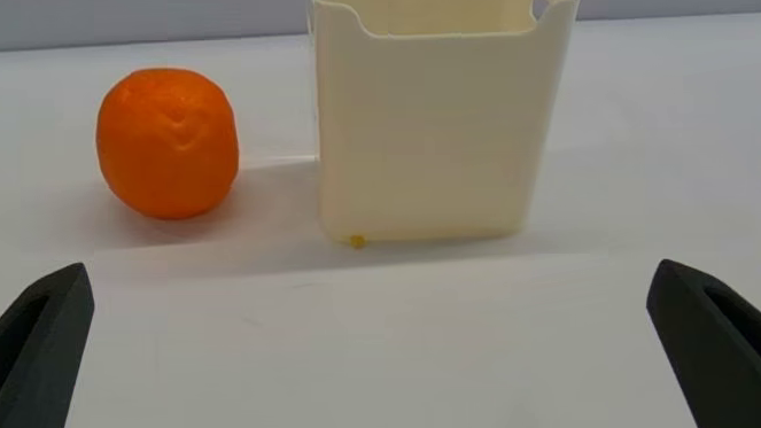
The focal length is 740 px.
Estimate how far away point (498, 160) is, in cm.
35.8
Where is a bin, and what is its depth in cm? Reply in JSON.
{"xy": [435, 94], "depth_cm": 33.3}
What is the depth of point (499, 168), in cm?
36.1
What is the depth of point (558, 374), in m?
0.312
